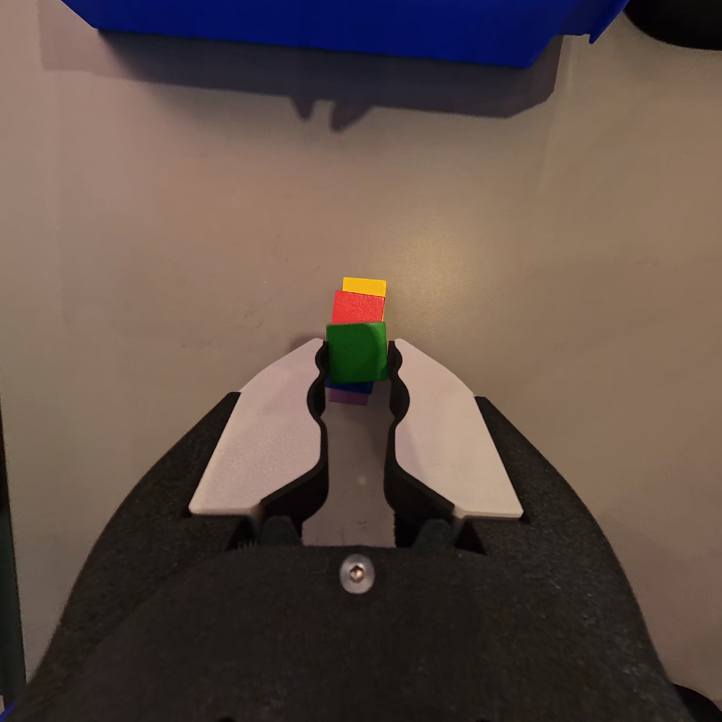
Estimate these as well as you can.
Question: I'd like the distance from the camera to the point at <625, 273>. Use cm. No need to be exact. Say it as you would aloud.
Answer: Nineteen centimetres.

Question: Could you estimate how much farther the point at <307, 533> is from the camera than the point at <314, 347>, in cm? No need to be exact. Say it as you would aloud.
Answer: Eleven centimetres.

Question: Which has the larger depth value, the point at <6, 44> or the point at <504, 500>?
Answer: The point at <6, 44>.

Question: I'd like the distance from the camera to the point at <364, 447>. Use cm. No need to be exact. Say it as you would aloud.
Answer: Twenty-two centimetres.

Question: Let me check the distance from the point at <625, 273> to the point at <6, 44>. Use cm. No need to be exact. Say it as you would aloud.
Answer: Forty-one centimetres.

Question: If you stretched a string from the point at <307, 533> straight to the point at <504, 500>, how long would it be, in cm? No need to be exact. Say it as you would aloud.
Answer: Twenty centimetres.

Question: What's the distance to the point at <231, 216> from the camera position, in cm? No need to be exact. Say it as you would aloud.
Answer: Twenty centimetres.

